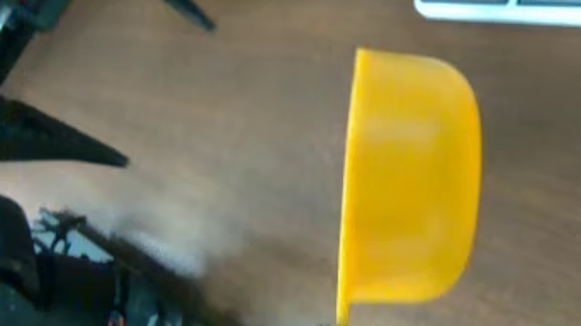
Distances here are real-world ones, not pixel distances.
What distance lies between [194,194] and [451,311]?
0.854ft

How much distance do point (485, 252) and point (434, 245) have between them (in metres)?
0.208

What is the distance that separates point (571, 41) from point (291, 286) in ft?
0.783

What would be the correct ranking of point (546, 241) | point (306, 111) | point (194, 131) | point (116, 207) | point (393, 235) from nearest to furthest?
point (393, 235) → point (546, 241) → point (306, 111) → point (194, 131) → point (116, 207)

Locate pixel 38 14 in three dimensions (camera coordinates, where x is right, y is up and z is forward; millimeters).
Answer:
(-117, 70, 271)

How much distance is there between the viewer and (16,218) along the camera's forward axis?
1.317 feet

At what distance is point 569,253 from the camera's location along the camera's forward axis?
0.269 m

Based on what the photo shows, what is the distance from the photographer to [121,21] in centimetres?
70.8

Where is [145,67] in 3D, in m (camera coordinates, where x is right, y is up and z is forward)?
(-0.156, 0.106, 0.624)

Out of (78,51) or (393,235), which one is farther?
(78,51)

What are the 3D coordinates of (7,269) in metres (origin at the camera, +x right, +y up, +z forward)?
(-0.178, -0.067, 0.374)

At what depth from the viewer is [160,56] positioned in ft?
2.013

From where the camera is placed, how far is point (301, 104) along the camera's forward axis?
0.439 m

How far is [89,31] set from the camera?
0.758m

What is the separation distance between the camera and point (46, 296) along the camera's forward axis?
0.405 m

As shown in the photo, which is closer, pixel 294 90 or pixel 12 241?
pixel 12 241

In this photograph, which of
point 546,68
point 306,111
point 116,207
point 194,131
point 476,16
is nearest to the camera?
point 546,68

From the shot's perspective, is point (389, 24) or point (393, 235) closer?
point (393, 235)

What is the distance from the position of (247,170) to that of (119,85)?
26.6 cm

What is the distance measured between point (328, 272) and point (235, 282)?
0.287 feet

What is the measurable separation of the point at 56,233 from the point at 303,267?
30.8 cm

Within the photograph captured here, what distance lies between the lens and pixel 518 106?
0.315m

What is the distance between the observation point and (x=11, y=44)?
302 millimetres
